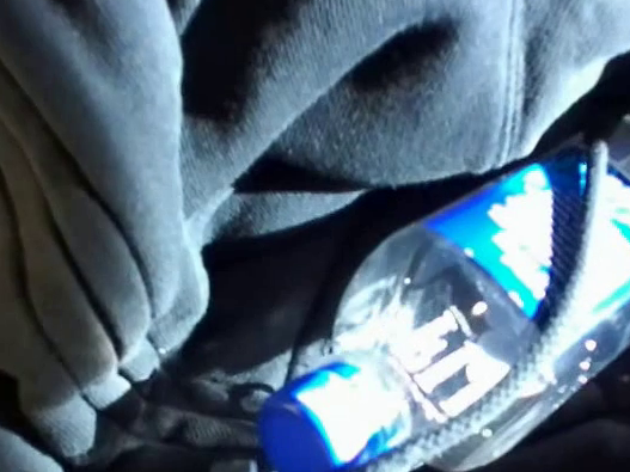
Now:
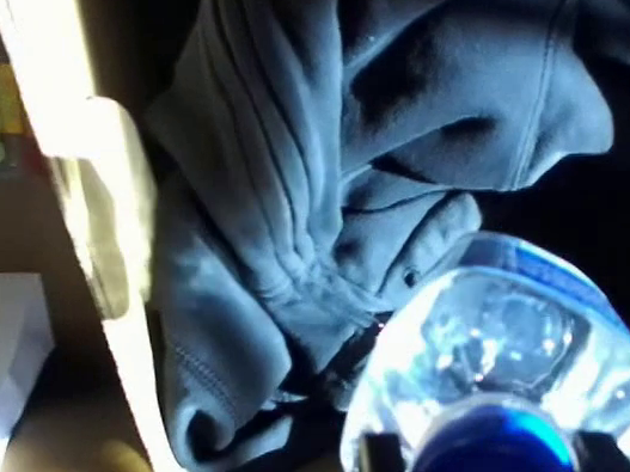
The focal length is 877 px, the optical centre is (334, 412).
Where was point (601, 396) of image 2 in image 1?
moved
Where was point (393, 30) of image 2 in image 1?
out of view
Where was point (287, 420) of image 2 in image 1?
out of view
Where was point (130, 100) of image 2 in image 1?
out of view
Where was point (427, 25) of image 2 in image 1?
out of view
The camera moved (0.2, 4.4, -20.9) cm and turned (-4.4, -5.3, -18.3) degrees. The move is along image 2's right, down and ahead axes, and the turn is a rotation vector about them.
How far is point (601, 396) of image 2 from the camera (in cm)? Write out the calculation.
Match in image 1: it moved, so can't triangulate
Depth ≈ 19.3 cm
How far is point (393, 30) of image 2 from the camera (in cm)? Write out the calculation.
Match in image 1: out of view, so can't triangulate
Depth ≈ 38.9 cm
